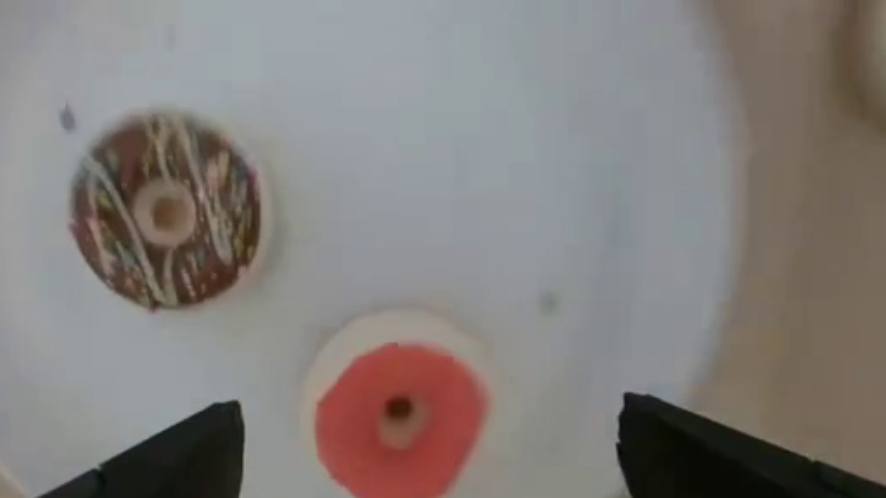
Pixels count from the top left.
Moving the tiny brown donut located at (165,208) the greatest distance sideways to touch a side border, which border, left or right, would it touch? right
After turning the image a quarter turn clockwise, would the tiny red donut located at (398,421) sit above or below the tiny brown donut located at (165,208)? below
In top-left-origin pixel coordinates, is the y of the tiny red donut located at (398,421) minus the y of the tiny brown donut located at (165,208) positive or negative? positive
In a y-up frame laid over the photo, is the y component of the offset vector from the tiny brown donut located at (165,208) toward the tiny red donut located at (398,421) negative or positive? negative
